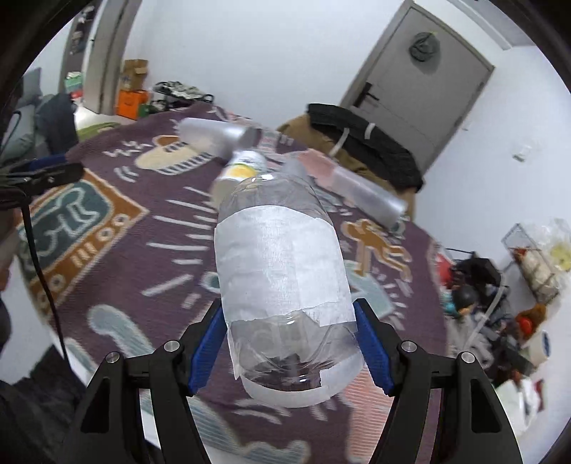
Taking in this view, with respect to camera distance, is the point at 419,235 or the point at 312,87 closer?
the point at 419,235

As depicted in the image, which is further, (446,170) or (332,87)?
(332,87)

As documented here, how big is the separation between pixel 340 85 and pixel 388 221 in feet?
4.70

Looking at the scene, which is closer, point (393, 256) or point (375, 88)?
point (393, 256)

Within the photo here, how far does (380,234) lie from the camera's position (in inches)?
18.18

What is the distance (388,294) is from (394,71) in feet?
5.47

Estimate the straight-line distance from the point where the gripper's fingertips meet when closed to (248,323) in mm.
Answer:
43

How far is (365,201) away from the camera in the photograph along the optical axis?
18.75 inches

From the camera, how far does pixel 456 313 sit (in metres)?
0.35

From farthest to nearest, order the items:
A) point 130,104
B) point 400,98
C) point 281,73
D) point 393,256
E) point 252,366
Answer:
point 130,104, point 281,73, point 400,98, point 393,256, point 252,366

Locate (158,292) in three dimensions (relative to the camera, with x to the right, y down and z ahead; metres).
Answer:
(-0.132, 0.049, 0.193)

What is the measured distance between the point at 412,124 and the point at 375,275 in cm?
159.2

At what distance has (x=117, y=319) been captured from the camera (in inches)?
6.06

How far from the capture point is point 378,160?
65.7 cm

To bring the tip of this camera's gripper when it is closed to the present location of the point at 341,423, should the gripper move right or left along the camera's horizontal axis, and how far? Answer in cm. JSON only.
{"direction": "right", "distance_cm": 5.5}

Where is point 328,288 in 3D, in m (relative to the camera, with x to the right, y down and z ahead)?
(0.018, 0.020, 0.100)

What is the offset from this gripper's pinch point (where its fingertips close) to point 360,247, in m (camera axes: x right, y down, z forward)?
(0.133, -0.032, 0.265)

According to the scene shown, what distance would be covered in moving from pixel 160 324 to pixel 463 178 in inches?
60.35

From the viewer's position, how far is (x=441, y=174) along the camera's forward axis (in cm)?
125.8

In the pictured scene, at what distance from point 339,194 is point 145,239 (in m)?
0.42

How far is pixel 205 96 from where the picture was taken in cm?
145.8

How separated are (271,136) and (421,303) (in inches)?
20.40

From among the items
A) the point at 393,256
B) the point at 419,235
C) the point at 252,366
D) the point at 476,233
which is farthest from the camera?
the point at 476,233

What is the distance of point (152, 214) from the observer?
0.813 ft

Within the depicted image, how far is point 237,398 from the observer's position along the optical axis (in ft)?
0.52

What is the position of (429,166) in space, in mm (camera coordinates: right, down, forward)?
(1167, -654, 1465)

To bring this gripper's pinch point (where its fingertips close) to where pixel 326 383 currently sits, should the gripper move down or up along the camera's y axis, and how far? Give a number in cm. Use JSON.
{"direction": "down", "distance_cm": 2.6}
